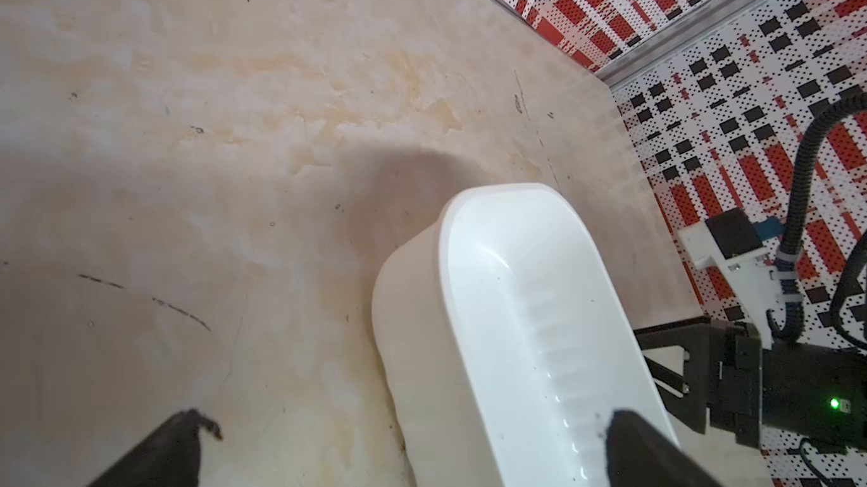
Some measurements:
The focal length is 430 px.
(1) What is the lateral distance, with direction, from the gripper tips to the white bin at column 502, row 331? [centimetres] Answer in a sentence.
Solution: My estimate is 7.3 cm to the right.
(2) how far do I still have to push forward to be even with the white bin
[centimetres] Answer in a sentence.
Solution: The white bin is 15.3 cm ahead.
